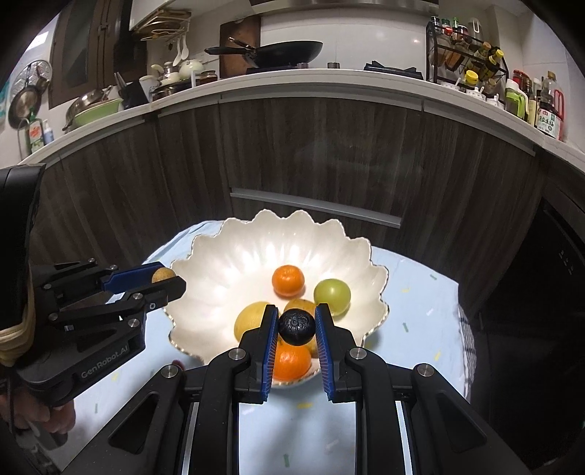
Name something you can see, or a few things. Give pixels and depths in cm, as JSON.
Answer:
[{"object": "white scalloped bowl", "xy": [219, 263], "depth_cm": 34.2}, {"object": "small black round fruit", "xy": [297, 326], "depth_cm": 10.7}]

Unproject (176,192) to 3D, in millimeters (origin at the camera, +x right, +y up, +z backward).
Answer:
(-538, 269, -891)

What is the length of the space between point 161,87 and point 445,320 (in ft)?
5.405

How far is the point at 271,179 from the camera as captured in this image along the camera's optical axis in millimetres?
683

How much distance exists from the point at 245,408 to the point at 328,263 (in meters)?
0.238

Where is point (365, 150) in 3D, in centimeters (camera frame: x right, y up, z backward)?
(18.0, 26.0, -51.8)

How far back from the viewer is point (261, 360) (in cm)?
7.3

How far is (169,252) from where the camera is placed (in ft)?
1.299

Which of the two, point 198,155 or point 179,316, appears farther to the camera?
point 198,155

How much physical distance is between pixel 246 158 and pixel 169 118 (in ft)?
1.316

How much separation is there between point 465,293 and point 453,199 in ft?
1.211

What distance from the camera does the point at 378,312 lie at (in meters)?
0.229

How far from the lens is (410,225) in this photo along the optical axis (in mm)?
590

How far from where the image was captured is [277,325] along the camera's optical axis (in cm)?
10.8

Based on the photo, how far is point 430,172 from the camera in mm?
476

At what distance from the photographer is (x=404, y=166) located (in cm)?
50.0

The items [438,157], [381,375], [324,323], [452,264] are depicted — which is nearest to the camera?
[381,375]

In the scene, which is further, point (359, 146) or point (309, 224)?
point (359, 146)
